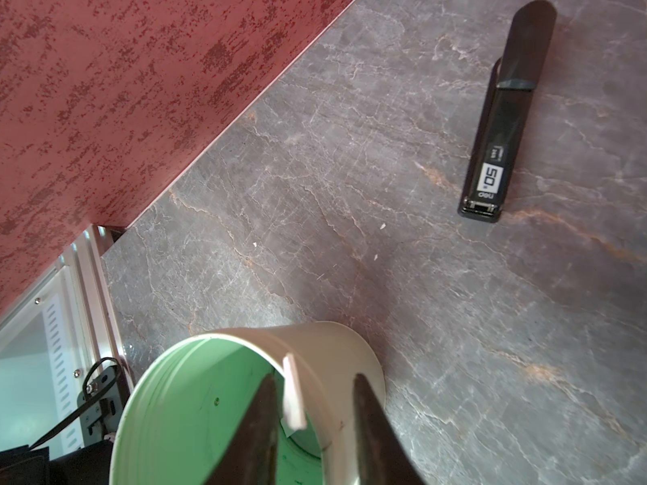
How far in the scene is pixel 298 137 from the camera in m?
0.320

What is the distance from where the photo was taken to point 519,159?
0.778 ft

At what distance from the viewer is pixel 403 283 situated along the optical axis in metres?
0.248

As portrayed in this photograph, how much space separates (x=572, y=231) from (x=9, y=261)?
67.4 centimetres

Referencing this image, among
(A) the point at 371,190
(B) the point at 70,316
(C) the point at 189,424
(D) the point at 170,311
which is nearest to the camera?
(C) the point at 189,424

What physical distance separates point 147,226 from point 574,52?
0.503 meters

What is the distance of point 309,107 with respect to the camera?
0.324 meters

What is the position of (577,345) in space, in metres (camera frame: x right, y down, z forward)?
(0.181, 0.069, 0.200)

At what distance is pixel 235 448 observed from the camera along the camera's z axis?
0.067 metres

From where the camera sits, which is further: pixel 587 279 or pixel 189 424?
pixel 587 279

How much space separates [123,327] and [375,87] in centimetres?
41.5

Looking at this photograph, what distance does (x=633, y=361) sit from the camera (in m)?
0.189

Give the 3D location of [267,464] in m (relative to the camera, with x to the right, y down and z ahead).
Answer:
(-0.016, 0.058, 0.077)

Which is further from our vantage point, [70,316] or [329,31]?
[70,316]

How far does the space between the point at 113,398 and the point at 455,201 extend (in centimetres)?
42.5

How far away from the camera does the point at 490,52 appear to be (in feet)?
0.869

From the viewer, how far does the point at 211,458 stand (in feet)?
0.555

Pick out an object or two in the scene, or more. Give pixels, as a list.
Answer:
- storage container (337, 347)
- lone straw (293, 392)
